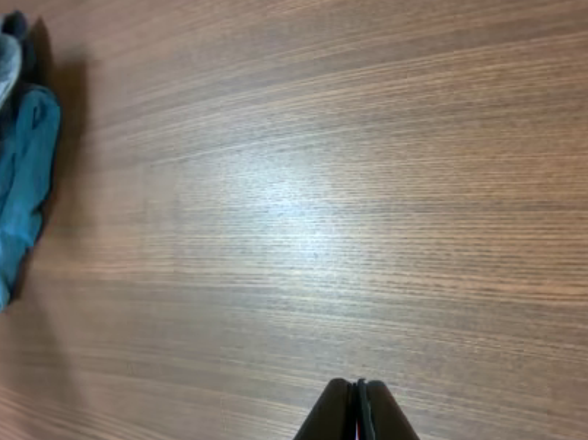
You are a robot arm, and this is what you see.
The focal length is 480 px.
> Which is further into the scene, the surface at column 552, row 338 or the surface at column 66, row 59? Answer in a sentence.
The surface at column 66, row 59 is deeper.
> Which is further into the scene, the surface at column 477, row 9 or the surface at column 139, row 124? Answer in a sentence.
The surface at column 139, row 124 is deeper.
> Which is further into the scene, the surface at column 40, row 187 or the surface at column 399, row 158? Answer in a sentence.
The surface at column 40, row 187 is deeper.
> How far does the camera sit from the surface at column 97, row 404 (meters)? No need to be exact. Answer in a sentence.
The surface at column 97, row 404 sits about 0.44 meters away.
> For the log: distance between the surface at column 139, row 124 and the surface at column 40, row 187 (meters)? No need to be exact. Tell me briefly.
approx 0.13 meters
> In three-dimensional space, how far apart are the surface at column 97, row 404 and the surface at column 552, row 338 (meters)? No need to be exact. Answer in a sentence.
I get 0.38 meters.
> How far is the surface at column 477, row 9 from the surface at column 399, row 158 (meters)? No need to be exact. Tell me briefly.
0.10 meters
